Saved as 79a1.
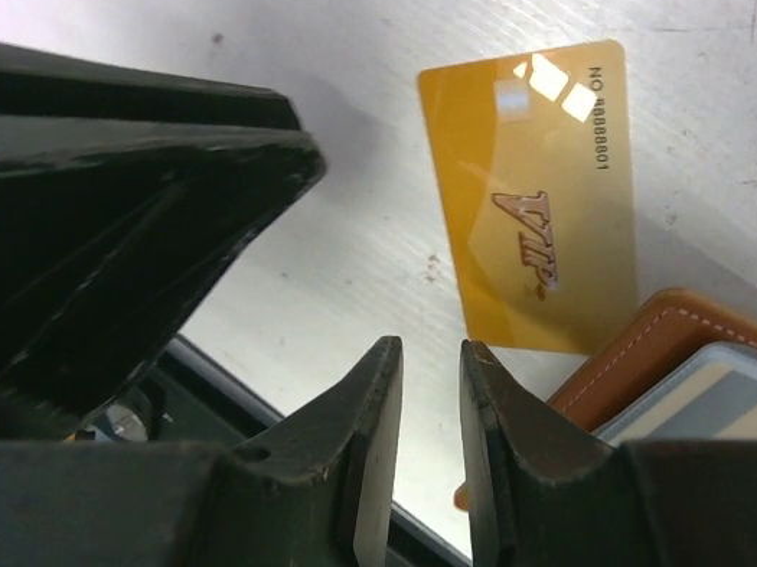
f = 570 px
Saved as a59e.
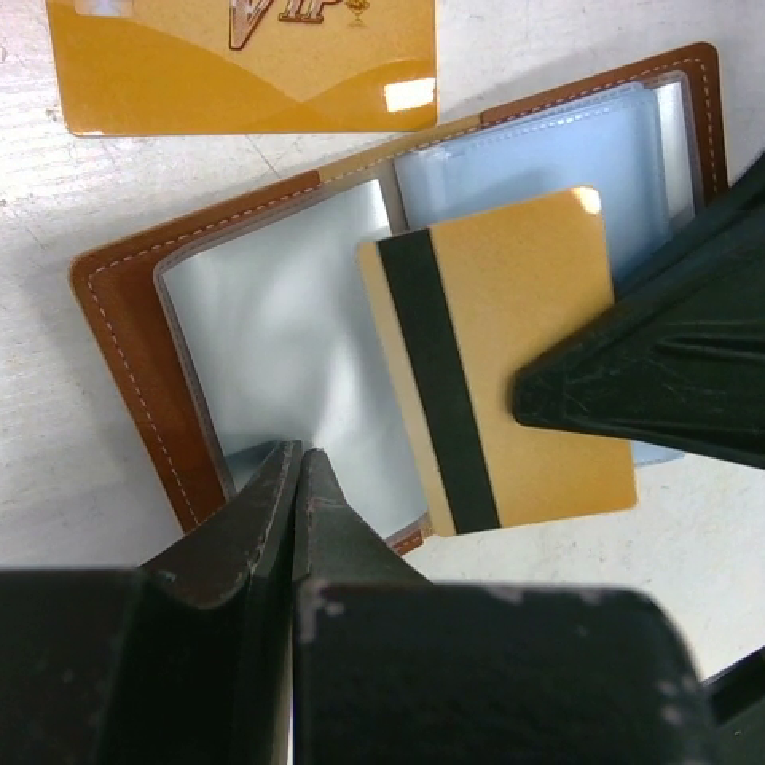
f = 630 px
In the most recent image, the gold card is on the left.
